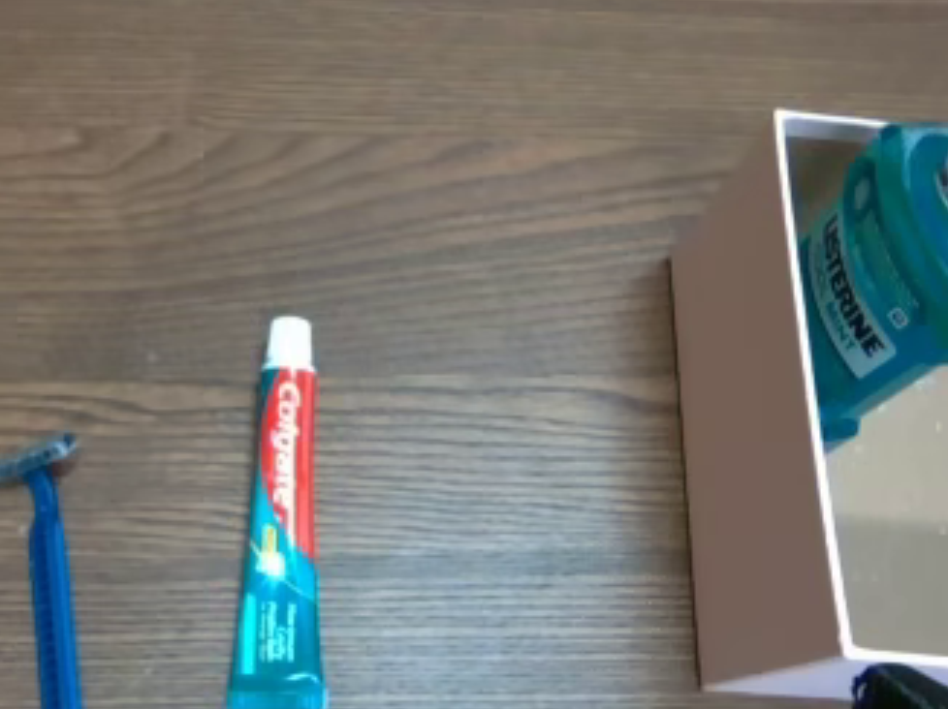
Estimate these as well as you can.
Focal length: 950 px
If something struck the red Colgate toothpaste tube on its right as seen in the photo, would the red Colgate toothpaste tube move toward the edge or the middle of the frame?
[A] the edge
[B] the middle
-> A
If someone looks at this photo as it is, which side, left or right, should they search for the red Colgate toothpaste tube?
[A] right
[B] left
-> B
